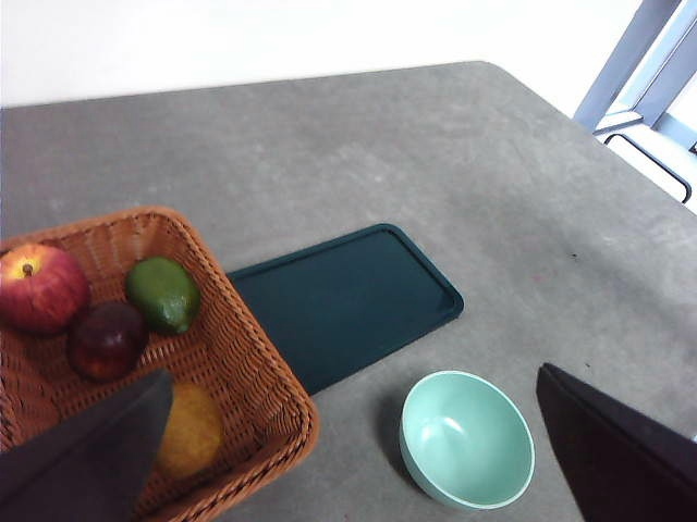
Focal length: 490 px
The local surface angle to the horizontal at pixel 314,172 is 0 deg.
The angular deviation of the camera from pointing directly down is 44 deg.
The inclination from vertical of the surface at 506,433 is 30 deg.
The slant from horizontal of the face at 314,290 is 0 deg.
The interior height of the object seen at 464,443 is 4.9 cm.
